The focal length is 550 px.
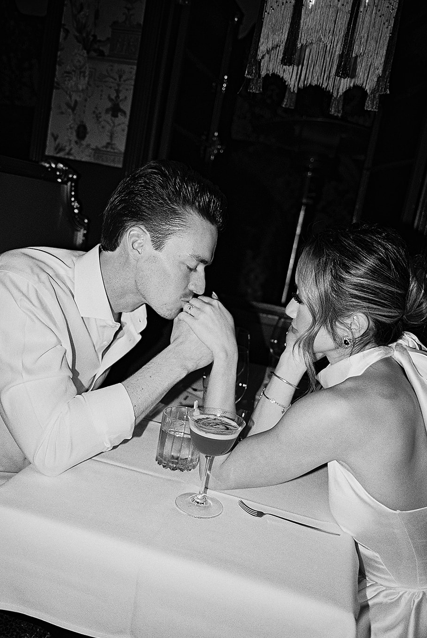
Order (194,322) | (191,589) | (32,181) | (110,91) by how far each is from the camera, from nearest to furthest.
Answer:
(191,589)
(194,322)
(32,181)
(110,91)

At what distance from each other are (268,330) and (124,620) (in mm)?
3256

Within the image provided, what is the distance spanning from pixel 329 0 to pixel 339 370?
176cm

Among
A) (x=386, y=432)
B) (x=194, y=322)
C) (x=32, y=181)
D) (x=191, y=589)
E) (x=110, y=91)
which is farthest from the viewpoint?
(x=110, y=91)

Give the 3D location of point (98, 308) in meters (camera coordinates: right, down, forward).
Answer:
(-0.36, -0.03, 1.73)

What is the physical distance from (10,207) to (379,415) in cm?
175

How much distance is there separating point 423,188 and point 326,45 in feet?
4.09

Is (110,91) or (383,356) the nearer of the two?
(383,356)

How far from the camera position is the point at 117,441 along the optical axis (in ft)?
4.24

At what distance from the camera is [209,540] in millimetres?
1057

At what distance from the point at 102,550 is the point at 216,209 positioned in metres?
1.09

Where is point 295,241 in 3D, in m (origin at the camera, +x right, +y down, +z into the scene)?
(0.89, -0.85, 6.02)

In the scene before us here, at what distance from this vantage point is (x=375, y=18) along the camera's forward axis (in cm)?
241

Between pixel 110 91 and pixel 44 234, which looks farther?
pixel 110 91

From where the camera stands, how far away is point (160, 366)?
141 cm

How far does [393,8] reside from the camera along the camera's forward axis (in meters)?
2.41

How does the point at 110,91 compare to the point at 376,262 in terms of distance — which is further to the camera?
the point at 110,91

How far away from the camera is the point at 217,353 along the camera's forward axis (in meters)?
1.51

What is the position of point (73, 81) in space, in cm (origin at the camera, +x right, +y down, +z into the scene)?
(-83, -141, 330)

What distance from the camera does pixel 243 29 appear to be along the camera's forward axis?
4226 mm

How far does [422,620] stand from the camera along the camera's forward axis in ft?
4.14

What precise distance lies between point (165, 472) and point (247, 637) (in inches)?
17.2

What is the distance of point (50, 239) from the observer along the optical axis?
265 centimetres
